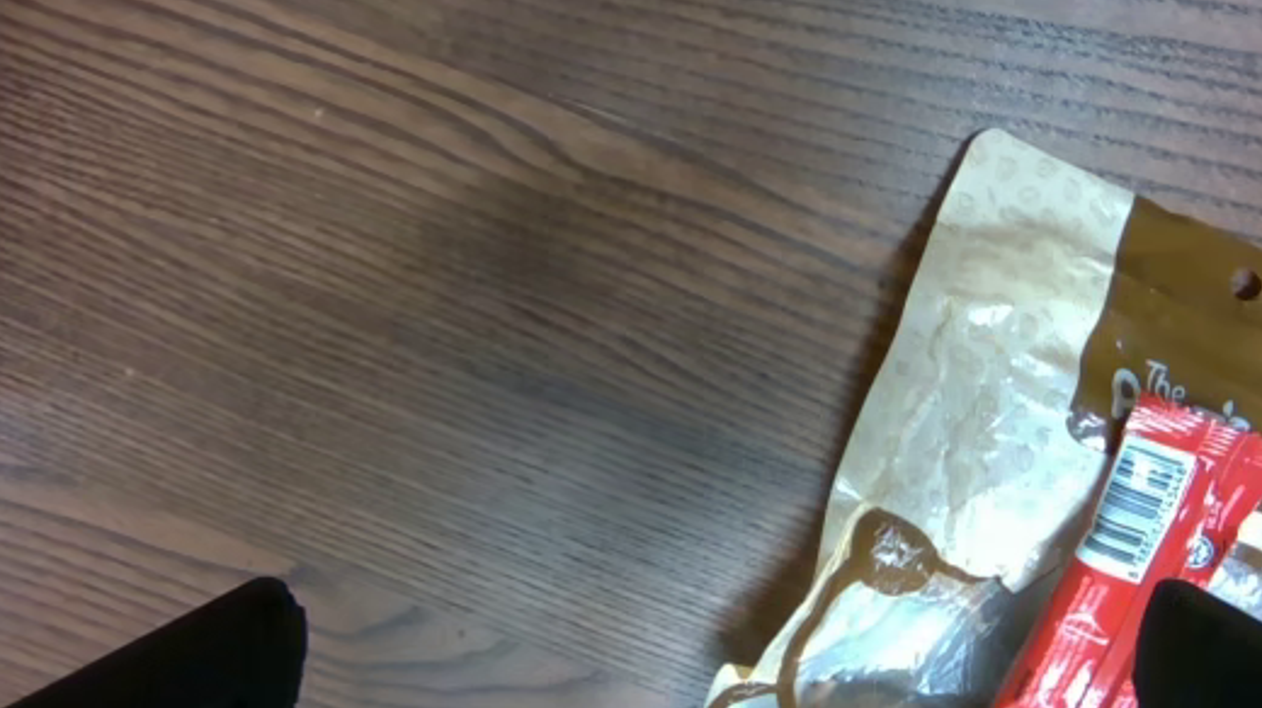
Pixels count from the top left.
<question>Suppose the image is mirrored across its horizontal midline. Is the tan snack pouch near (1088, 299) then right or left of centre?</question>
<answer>Right.</answer>
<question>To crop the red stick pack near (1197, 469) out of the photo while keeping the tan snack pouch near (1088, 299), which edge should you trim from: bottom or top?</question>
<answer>Bottom.</answer>
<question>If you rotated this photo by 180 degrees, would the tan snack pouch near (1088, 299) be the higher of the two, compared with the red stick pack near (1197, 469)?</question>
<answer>No.</answer>
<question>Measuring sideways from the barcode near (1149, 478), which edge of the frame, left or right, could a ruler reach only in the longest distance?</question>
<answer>Left.</answer>
